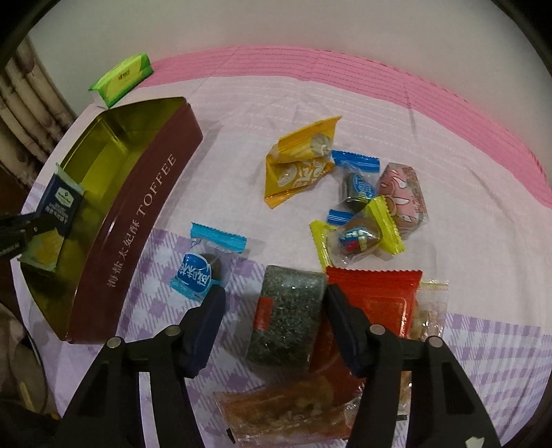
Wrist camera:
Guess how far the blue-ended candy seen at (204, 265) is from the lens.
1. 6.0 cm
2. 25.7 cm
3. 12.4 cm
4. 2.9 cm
3
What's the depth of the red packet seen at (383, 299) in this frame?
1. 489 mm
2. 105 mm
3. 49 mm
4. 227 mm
2
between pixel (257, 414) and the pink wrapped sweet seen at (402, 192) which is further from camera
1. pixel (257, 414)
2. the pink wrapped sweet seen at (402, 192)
2
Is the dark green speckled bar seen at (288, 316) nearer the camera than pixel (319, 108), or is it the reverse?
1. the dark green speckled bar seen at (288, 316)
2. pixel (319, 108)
1
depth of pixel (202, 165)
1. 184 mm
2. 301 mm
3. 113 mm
1
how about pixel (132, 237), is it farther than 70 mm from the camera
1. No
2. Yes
2
